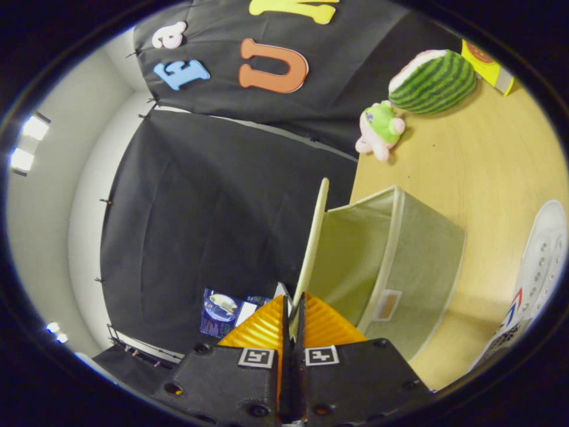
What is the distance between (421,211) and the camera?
0.547 ft

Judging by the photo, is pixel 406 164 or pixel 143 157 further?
pixel 143 157

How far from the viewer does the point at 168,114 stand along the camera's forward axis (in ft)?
2.973

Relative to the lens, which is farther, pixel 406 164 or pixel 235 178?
pixel 235 178

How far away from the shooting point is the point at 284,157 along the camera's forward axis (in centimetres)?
100.1

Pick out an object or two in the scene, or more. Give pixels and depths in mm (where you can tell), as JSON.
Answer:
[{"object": "counter", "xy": [472, 166]}, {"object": "white shoe", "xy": [540, 267]}, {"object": "storage box", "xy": [406, 260], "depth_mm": 154}]

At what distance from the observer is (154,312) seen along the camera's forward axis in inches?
33.82

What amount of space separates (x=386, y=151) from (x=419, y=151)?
0.353 ft

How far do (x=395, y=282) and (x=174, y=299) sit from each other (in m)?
1.208

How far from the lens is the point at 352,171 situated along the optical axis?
3.379ft

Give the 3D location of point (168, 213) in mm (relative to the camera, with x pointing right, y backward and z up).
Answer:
(-645, -916, 4)

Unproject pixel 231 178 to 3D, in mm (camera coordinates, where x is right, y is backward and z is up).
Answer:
(-285, -986, 218)

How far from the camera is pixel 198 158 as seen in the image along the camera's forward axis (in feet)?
3.122

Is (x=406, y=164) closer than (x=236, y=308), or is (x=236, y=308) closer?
(x=406, y=164)

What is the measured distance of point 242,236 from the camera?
1.010 metres

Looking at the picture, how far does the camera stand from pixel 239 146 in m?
0.974

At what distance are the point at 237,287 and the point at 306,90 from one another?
3.935 ft

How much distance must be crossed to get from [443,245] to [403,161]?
1.150ft
